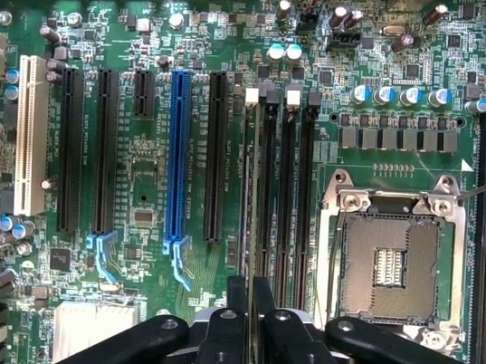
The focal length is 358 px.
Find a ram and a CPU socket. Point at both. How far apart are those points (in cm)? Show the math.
Ram: pixel (248, 202), depth ≈ 19.6 cm
CPU socket: pixel (393, 257), depth ≈ 19.0 cm
Offset across the image ≈ 8.3 cm
Depth offset = 19.6 - 19.0 = 0.6 cm
Distance = √(offset across the image² + depth offset²) = √(8.3² + 0.6²) = 8.3 cm
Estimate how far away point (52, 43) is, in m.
0.203
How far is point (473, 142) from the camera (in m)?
0.188
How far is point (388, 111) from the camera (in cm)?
19.1
